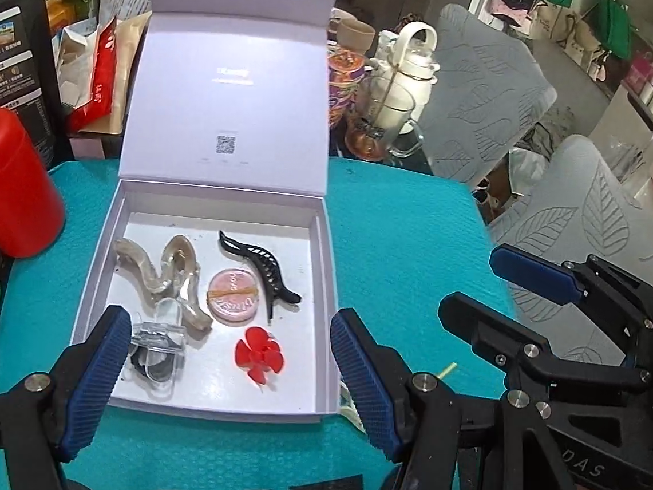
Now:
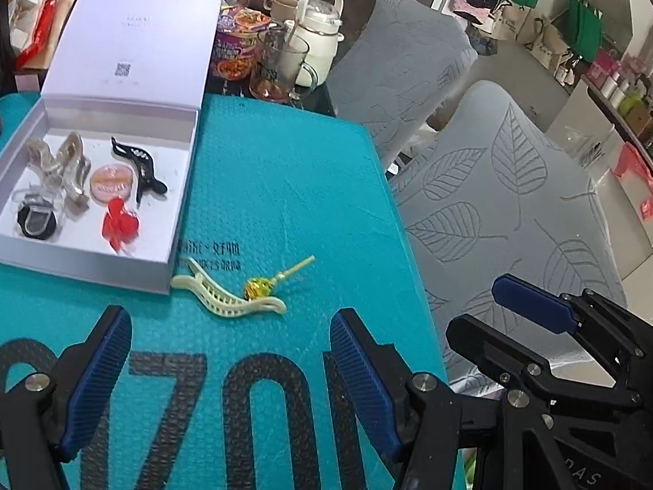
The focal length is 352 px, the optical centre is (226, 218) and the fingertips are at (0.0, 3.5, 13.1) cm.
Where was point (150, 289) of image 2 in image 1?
[301, 420]
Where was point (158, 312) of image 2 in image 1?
[314, 443]
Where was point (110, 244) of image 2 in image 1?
[250, 377]
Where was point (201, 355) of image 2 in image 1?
[357, 476]
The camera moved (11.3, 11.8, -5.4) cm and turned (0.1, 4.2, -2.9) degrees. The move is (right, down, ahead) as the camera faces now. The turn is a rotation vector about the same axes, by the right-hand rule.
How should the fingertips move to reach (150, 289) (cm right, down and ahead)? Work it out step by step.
In image 1: (301, 420)
Lens distortion: too large to triangulate
Depth by eye: about 32.8 cm
Right of the camera: about -7.4 cm
Down from the camera: about 6.8 cm
From the fingertips = (right, down, depth) - fingertips = (-7.4, 6.8, 32.8) - (0.0, 3.5, 13.1) = (-7.4, 3.3, 19.7) cm
Between the fingers? no
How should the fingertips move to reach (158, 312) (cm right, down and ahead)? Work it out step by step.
In image 1: (314, 443)
Lens distortion: too large to triangulate
Depth by eye: about 32.3 cm
Right of the camera: about -6.5 cm
Down from the camera: about 9.0 cm
From the fingertips = (right, down, depth) - fingertips = (-6.5, 9.0, 32.3) - (0.0, 3.5, 13.1) = (-6.5, 5.5, 19.2) cm
Between the fingers? no
